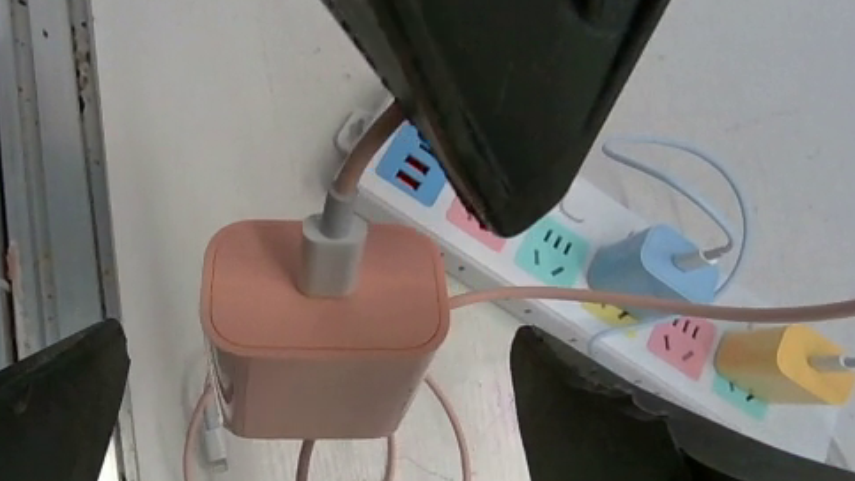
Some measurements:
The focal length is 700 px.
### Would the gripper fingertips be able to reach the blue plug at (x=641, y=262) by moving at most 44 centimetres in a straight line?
yep

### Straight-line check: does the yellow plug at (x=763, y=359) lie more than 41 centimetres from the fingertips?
nope

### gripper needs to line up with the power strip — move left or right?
right

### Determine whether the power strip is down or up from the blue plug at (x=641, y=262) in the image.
down

